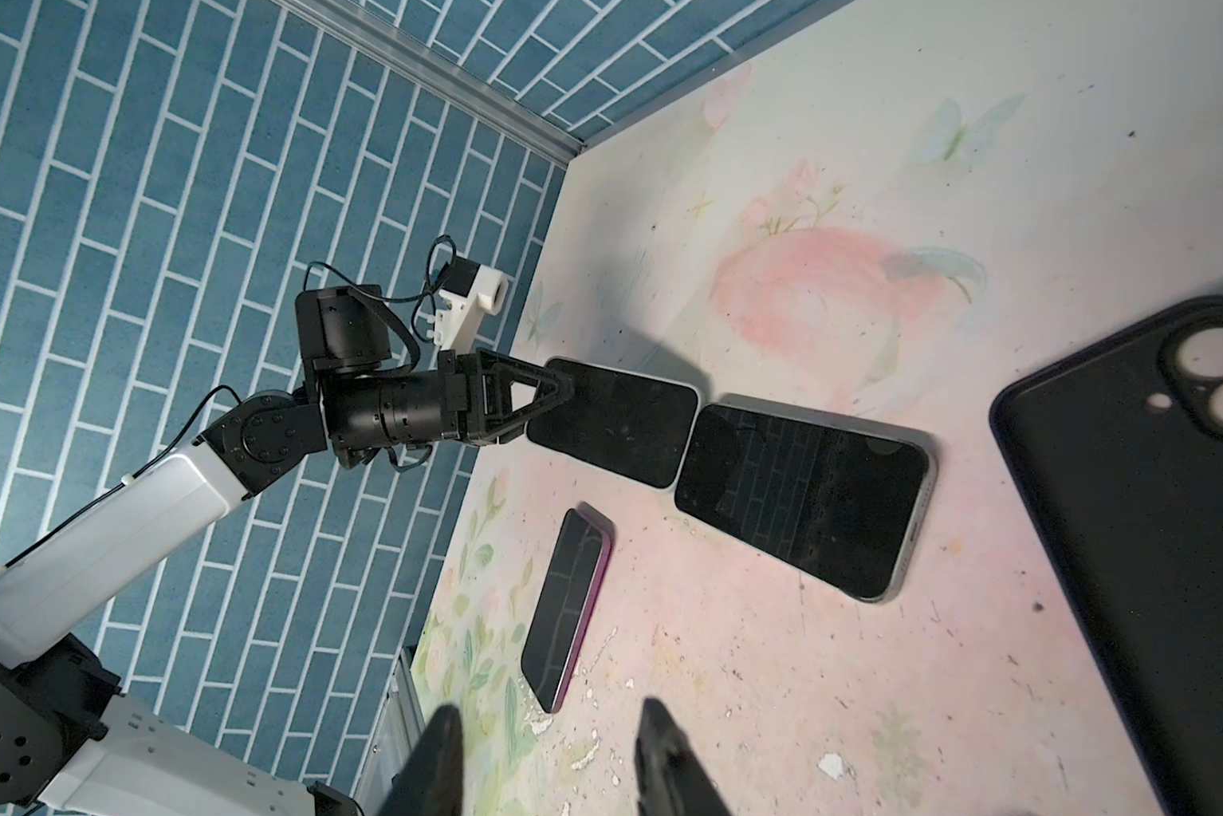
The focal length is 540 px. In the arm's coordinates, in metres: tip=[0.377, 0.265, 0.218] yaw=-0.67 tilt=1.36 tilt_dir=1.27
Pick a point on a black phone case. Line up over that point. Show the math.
Black phone case: pixel (1157, 502)
Spot straight below the gripper: (1063, 794)
Offset right in the image ≈ 0.066 m
Offset up in the image ≈ 0.069 m
Image right, in the arm's axes = (cos(yaw), sin(yaw)) = (cos(-0.67), sin(-0.67)) = (0.784, -0.621)
Image up, in the arm's axes = (-sin(yaw), cos(yaw)) = (0.621, 0.784)
Move = offset right * image right + offset up * image up = 0.066 * (0.784, -0.621) + 0.069 * (0.621, 0.784) = (0.095, 0.013) m
Target = tip + move = (0.377, 0.265) + (0.095, 0.013) = (0.472, 0.278) m
Distance to move = sqrt(0.095^2 + 0.013^2) = 0.096 m
Lined up before the move (within 0.02 m)? 0.096 >= 0.02, so no
